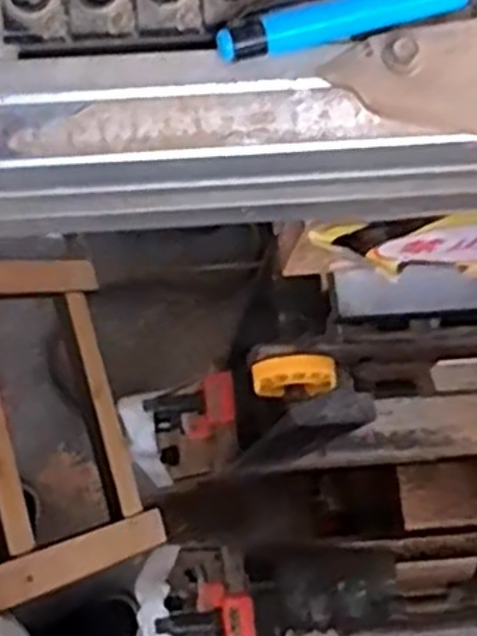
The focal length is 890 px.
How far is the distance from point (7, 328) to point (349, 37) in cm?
129.9

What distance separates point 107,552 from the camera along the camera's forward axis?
0.655 metres

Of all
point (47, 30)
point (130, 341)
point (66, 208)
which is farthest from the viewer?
point (130, 341)

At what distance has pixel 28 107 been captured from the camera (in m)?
0.267

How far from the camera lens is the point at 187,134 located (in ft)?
0.906

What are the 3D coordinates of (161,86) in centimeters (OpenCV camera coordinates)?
(-2.4, -7.2, 27.0)

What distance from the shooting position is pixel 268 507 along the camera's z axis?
1444mm

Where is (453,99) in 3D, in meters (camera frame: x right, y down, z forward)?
(0.065, -0.067, 0.273)

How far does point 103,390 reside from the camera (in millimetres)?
701

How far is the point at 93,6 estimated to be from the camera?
26.7cm

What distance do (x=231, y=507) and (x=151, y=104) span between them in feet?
4.073

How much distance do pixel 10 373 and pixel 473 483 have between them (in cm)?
79.5

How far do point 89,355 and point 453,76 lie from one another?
1.567ft

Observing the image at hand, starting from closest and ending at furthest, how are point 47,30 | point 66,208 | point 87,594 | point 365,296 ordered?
1. point 47,30
2. point 66,208
3. point 365,296
4. point 87,594

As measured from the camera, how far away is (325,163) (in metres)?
0.295

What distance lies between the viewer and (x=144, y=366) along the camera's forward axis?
5.093ft

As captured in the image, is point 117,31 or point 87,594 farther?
point 87,594

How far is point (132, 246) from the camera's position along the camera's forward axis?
5.138 feet

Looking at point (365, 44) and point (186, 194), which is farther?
point (186, 194)

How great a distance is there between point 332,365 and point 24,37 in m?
0.314

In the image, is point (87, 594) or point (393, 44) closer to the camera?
point (393, 44)

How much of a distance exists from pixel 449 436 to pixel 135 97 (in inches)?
32.67

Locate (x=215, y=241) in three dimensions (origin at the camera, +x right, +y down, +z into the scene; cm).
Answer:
(-4.0, -13.6, 156.5)
